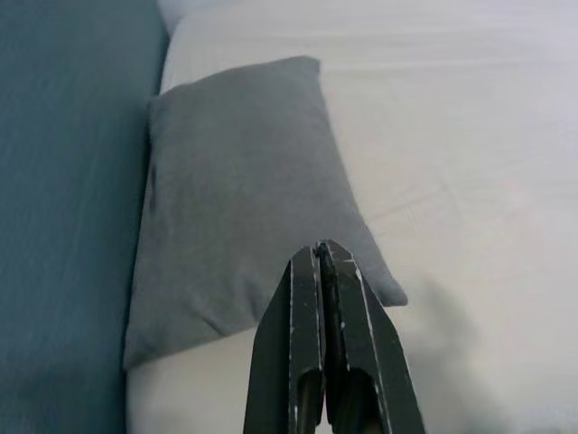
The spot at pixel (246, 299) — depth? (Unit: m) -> 0.343 m.
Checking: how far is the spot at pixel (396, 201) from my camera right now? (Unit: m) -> 0.490 m.
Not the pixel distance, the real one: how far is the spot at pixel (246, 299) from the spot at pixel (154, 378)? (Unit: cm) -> 15.4 cm.
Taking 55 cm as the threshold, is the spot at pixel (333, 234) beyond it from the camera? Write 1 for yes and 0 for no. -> 0
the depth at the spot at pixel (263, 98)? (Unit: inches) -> 18.1 in.
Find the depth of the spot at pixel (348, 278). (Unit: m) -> 0.083 m.
